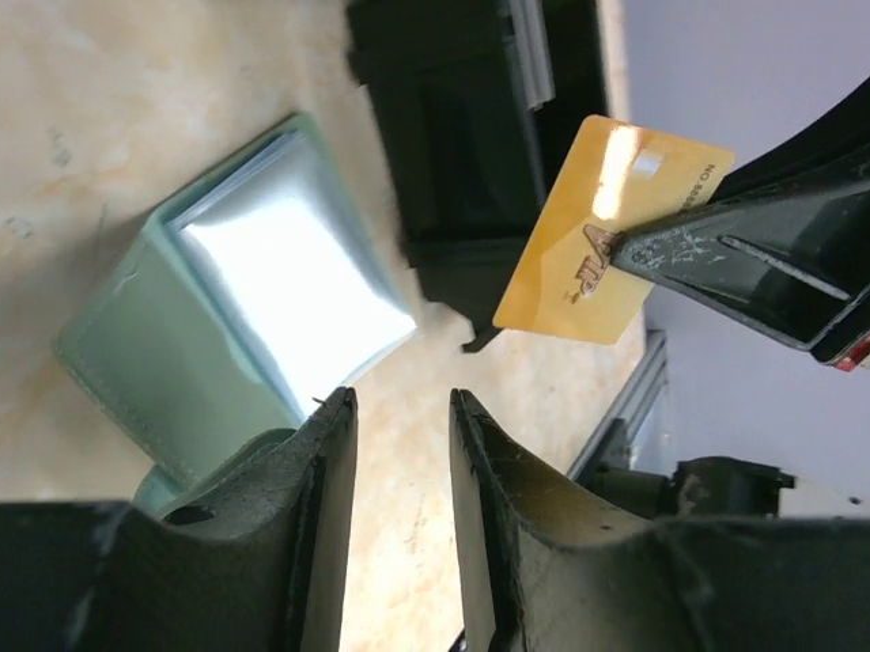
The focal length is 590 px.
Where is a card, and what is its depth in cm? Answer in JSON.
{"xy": [639, 175], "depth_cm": 19.0}
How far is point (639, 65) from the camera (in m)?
0.66
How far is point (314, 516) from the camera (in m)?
0.07
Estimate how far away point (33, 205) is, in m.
0.16
